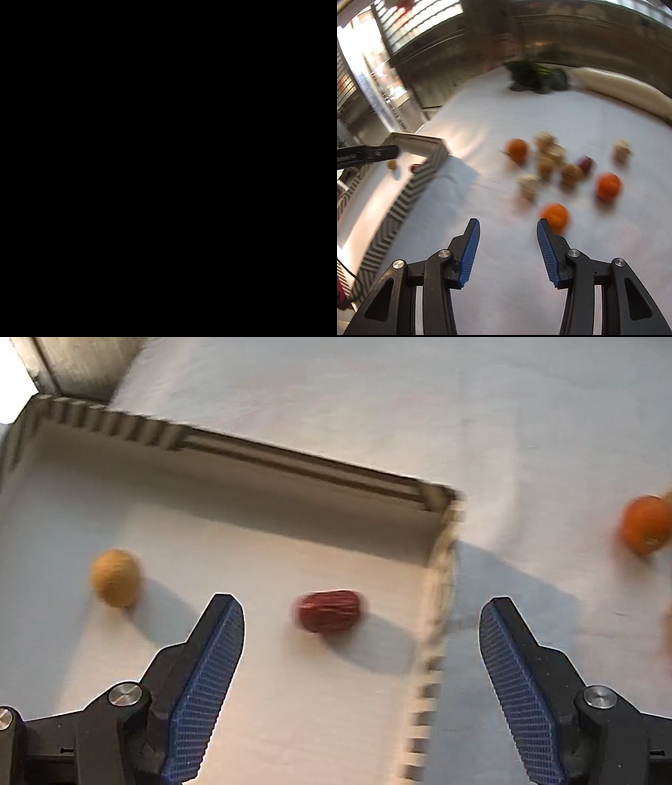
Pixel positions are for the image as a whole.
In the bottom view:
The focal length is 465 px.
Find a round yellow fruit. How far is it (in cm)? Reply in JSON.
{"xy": [116, 578], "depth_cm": 17.1}
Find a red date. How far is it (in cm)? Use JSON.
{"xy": [330, 612], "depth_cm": 17.8}
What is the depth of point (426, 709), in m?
0.146
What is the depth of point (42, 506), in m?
0.200
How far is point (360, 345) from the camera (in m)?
0.280
